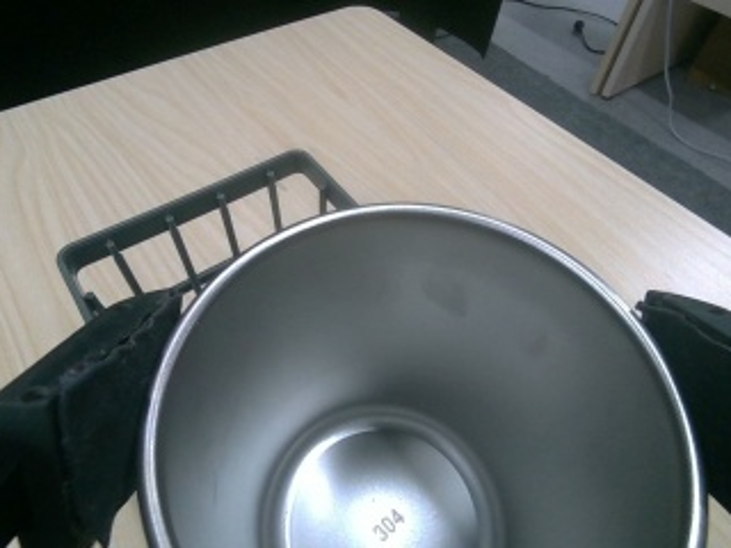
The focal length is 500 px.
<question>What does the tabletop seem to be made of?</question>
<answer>The tabletop seems to be made of light-coloured wood or a wood-look laminate.</answer>
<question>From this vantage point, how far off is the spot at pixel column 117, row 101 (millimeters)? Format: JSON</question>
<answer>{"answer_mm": 374}</answer>
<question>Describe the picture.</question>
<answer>A shiny metal cup, seen from above with "304" marked on its inside base, is between two black gripper fingers over a light wood-look table with a dark slatted basket behind it.</answer>
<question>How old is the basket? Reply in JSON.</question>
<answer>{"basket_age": null, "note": "The age can't be told from the photo."}</answer>
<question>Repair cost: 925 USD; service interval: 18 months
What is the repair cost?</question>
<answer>The repair cost is 925 USD.</answer>
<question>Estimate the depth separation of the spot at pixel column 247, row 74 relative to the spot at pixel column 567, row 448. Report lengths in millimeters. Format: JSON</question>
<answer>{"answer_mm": 317}</answer>
